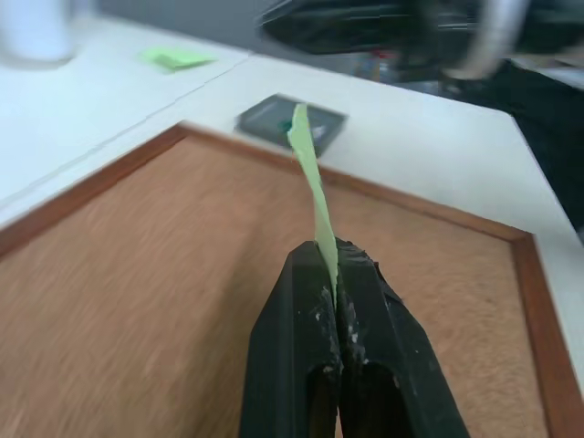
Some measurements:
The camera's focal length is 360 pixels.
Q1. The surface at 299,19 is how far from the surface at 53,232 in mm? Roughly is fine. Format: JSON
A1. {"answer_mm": 174}

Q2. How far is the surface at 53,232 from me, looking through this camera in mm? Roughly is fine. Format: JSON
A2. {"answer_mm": 194}

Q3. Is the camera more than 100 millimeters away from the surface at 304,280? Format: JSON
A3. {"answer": false}

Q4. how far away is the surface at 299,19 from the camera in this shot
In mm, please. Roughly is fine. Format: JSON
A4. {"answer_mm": 183}

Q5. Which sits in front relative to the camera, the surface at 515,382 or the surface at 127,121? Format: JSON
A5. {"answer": "surface at 515,382"}

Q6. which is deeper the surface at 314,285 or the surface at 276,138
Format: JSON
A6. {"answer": "surface at 276,138"}

